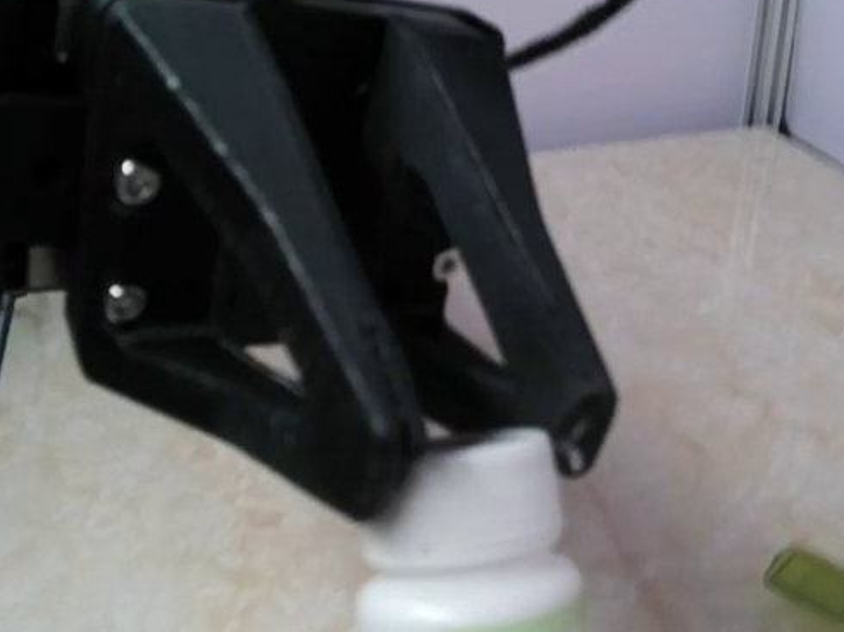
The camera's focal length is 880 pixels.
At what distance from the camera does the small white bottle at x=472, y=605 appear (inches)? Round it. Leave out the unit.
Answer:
4
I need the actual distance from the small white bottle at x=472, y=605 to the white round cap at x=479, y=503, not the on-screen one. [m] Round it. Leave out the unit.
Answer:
0.01
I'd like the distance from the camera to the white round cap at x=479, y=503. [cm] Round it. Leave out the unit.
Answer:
10
